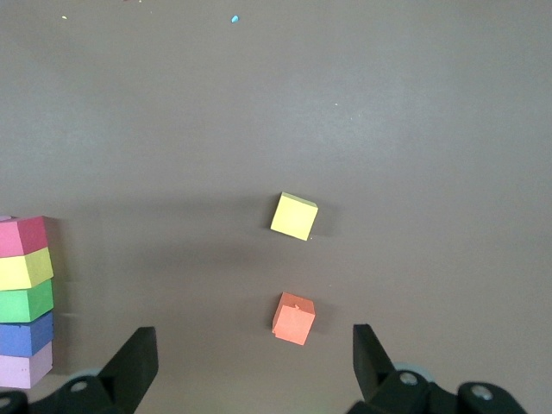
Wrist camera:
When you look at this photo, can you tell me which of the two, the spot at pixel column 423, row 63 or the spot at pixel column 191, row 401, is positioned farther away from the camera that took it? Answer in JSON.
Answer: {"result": "spot at pixel column 191, row 401"}
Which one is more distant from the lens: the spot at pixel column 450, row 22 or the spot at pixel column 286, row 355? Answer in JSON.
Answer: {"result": "spot at pixel column 286, row 355"}
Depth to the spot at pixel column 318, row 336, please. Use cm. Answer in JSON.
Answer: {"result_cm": 64.0}
